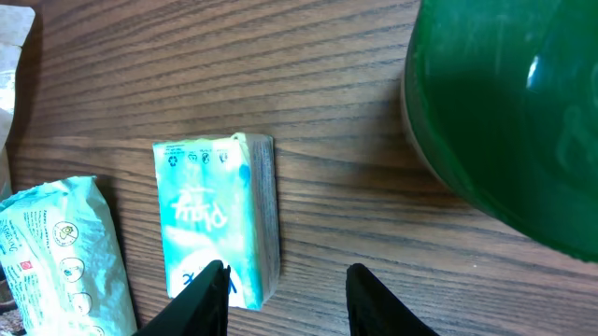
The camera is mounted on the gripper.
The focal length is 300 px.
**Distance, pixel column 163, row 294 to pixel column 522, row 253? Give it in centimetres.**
approximately 17.9 cm

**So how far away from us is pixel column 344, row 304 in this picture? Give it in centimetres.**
approximately 14.1 cm

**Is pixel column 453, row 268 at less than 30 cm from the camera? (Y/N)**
Y

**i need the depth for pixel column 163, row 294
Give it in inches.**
approximately 6.8 in

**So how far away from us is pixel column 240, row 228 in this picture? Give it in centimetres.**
approximately 12.0 cm

